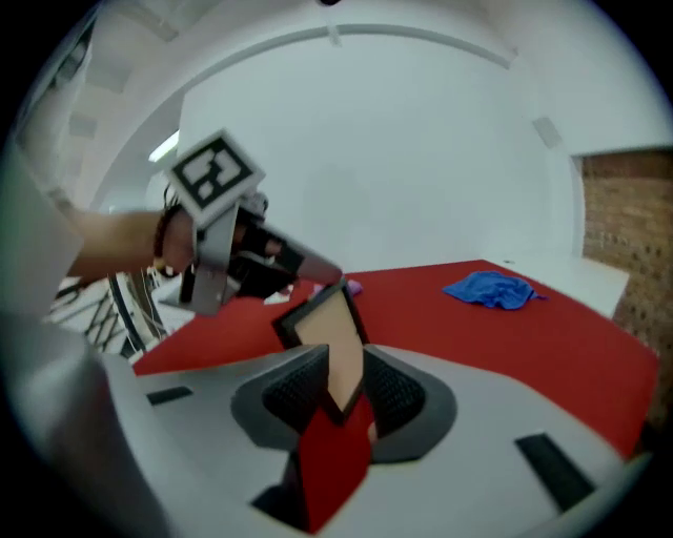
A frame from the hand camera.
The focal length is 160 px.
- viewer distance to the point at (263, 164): 60.5 cm.
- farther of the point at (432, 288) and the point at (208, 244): The point at (432, 288).
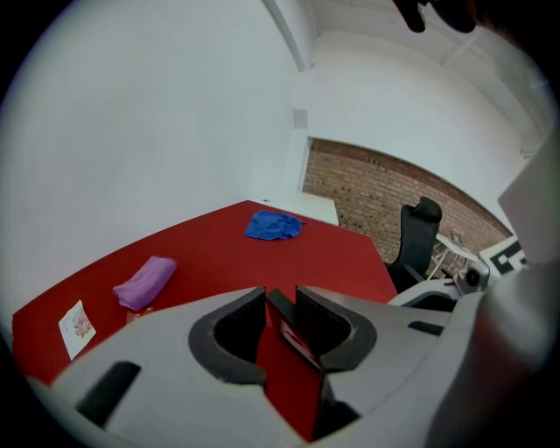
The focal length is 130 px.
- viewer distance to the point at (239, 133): 61.1 cm.
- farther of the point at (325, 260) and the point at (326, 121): The point at (326, 121).
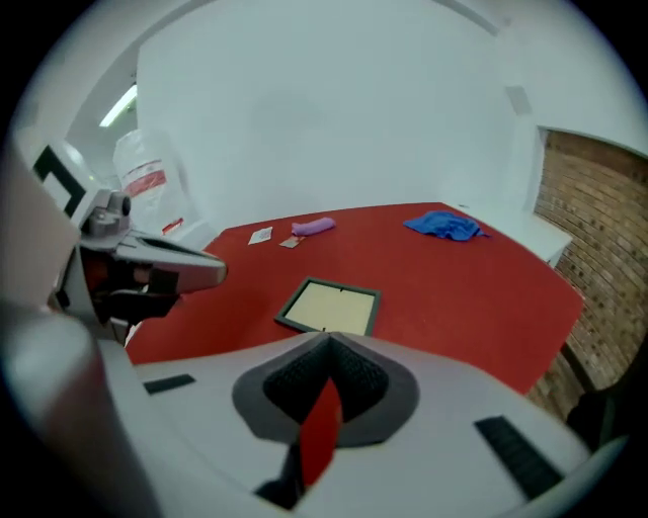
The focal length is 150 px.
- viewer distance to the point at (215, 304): 28.8 cm.
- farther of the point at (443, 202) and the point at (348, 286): The point at (443, 202).
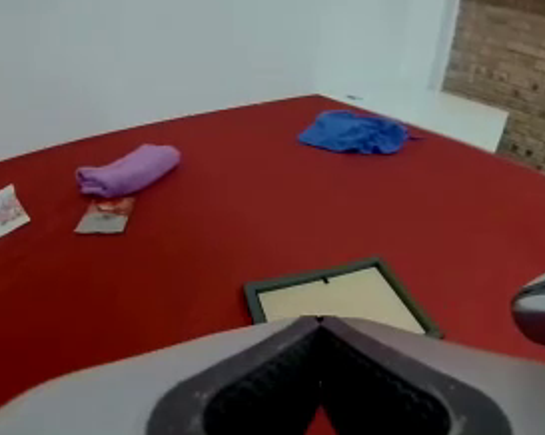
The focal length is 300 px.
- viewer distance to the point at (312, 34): 83.7 cm.
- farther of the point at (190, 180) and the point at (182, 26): The point at (182, 26).
